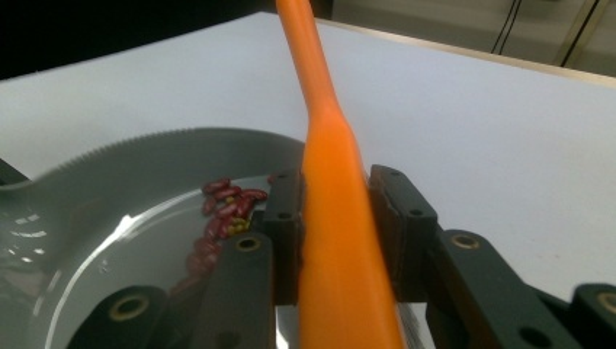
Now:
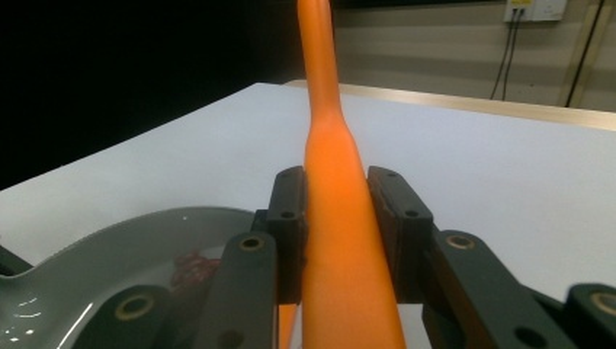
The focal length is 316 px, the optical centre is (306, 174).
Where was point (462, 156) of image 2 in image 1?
[492, 104]
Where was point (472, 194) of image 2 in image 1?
[507, 139]
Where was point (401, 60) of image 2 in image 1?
[400, 17]
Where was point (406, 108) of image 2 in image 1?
[428, 53]
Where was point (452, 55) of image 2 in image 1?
[452, 19]
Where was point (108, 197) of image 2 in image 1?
[102, 109]
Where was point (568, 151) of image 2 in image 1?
[598, 109]
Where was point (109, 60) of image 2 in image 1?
out of view
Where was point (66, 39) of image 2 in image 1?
out of view
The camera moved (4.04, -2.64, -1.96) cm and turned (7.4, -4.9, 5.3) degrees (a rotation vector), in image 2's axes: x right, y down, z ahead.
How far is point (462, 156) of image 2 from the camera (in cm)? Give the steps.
Same point in image 1: (492, 104)
Lens distortion: small
With the camera's turn undone = (492, 104) rotated by (-7.4, 4.9, -5.3) degrees = (519, 125)
Parallax in x = 519 - 462 = 57 px
Pixels from centre = 519 - 306 = 213 px
Depth = (focal length * move right - pixels from centre * move ahead) / parallax = (316 * 4.04 - 213 * (-1.96)) / 57 = (1276.64 - (-417.48)) / 57 = 1694.12 / 57 = 29.7 cm
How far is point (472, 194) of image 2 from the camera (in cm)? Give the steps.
Same point in image 1: (507, 139)
Lens distortion: small
With the camera's turn undone = (507, 139) rotated by (-7.4, 4.9, -5.3) degrees = (542, 158)
Parallax in x = 542 - 472 = 70 px
Pixels from centre = 542 - 306 = 236 px
Depth = (focal length * move right - pixels from centre * move ahead) / parallax = (316 * 4.04 - 236 * (-1.96)) / 70 = (1276.64 - (-462.56)) / 70 = 1739.2 / 70 = 24.8 cm
